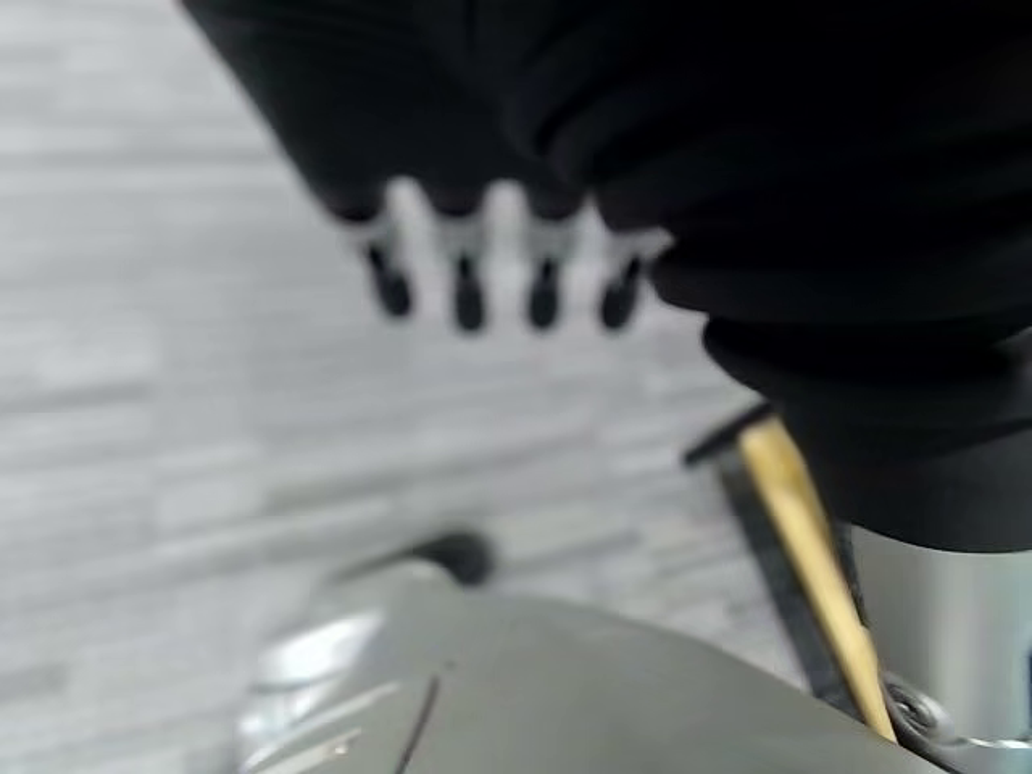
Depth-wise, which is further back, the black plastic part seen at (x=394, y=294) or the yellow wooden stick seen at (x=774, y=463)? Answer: The yellow wooden stick
